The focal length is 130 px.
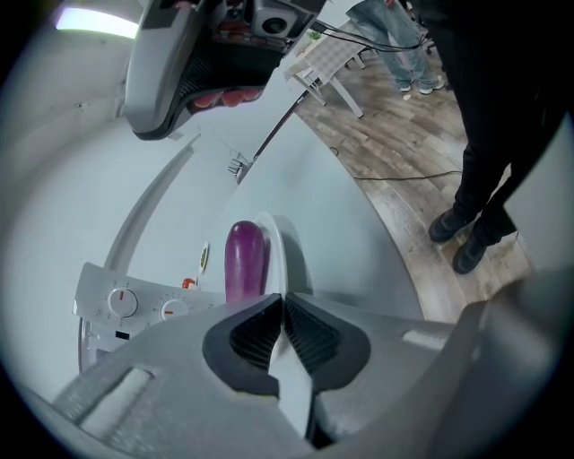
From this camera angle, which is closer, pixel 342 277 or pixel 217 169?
pixel 342 277

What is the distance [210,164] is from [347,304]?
2.68 meters

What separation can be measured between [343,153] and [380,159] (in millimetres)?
399

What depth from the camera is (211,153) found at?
7.402 ft

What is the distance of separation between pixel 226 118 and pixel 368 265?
330.6 centimetres

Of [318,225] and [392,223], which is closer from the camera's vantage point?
[318,225]

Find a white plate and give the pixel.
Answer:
[275,247]

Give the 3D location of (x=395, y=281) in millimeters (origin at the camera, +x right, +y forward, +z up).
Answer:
(73, 72, -38)

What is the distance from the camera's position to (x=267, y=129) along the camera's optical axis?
8.555 ft

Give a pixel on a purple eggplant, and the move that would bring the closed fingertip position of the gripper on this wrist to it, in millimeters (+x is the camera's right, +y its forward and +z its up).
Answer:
(244, 260), offset (-51, 24, 18)

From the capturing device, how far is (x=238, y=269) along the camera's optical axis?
134mm

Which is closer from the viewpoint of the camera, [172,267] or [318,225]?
[318,225]

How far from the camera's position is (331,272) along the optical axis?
113 mm

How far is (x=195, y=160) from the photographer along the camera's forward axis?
1.88m

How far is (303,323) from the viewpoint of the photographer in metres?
0.08

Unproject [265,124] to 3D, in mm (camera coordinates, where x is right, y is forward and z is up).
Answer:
(-442, 2505, 2201)

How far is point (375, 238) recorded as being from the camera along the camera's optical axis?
0.09m

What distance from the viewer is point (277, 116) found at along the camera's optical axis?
242.7cm

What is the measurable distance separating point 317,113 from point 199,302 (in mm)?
2449
